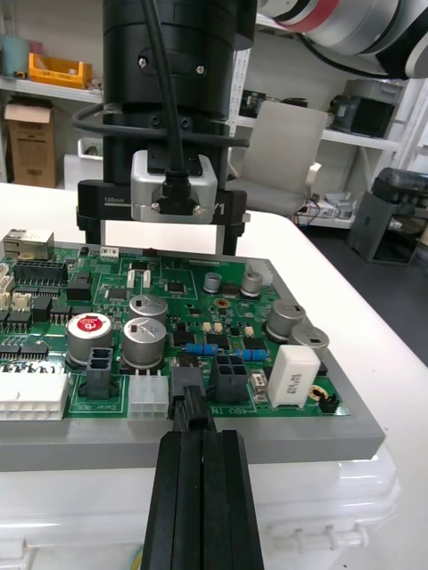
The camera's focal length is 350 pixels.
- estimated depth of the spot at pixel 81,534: 13.3 cm.
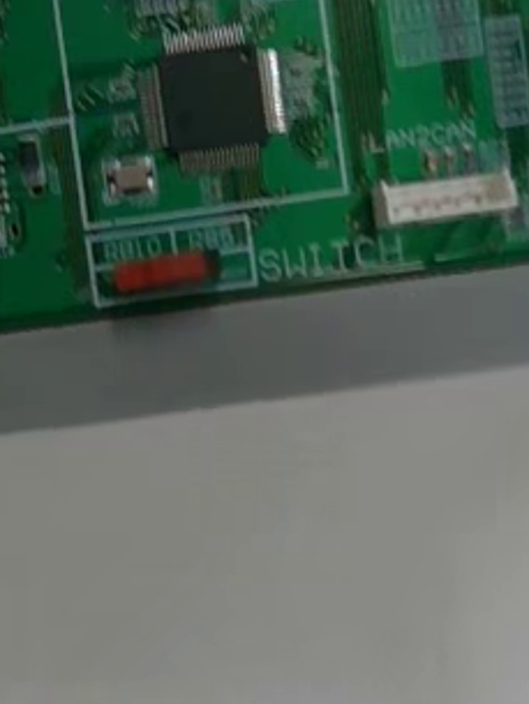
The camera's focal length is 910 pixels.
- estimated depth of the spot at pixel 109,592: 23.2 cm.
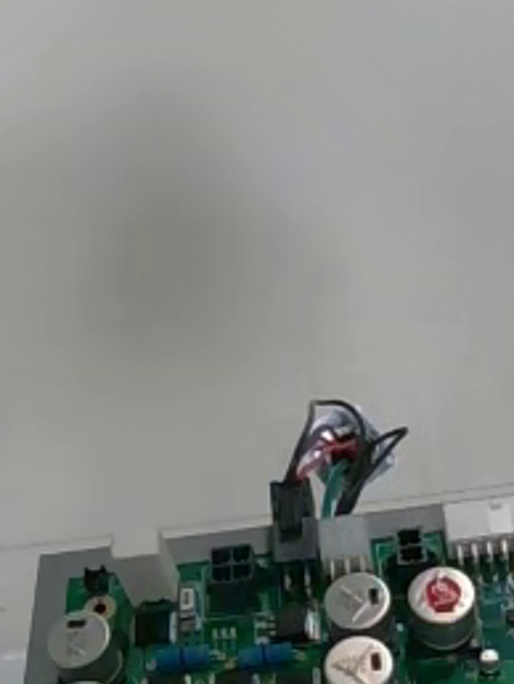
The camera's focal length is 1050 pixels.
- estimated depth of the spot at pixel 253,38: 88.5 cm.
